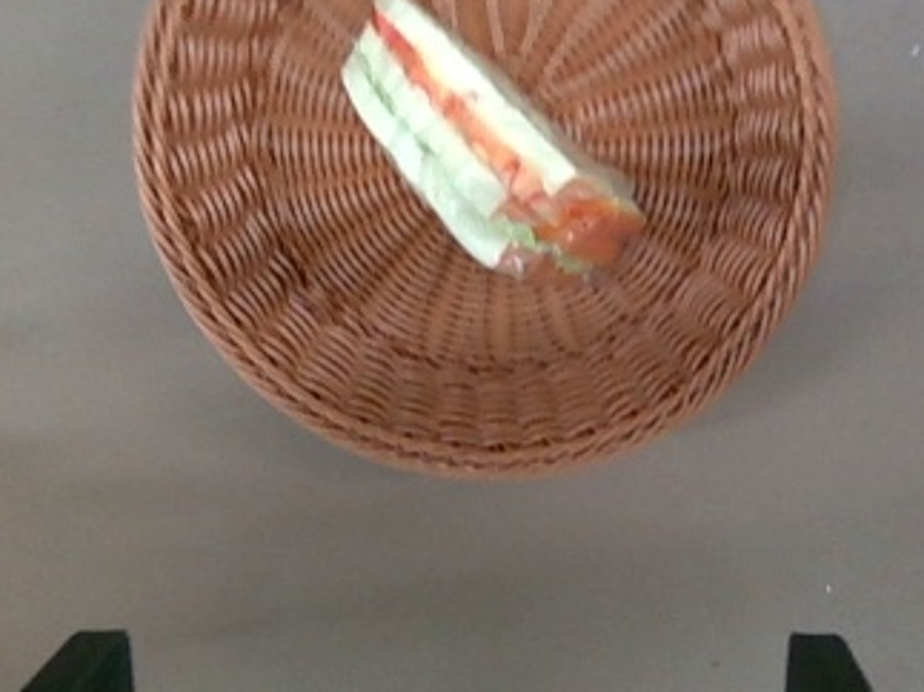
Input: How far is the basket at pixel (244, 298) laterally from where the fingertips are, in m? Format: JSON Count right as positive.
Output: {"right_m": -0.124}
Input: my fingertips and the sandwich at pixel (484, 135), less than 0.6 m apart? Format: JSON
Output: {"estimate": true}
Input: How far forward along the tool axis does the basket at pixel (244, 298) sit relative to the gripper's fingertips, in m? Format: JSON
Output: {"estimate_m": 0.340}
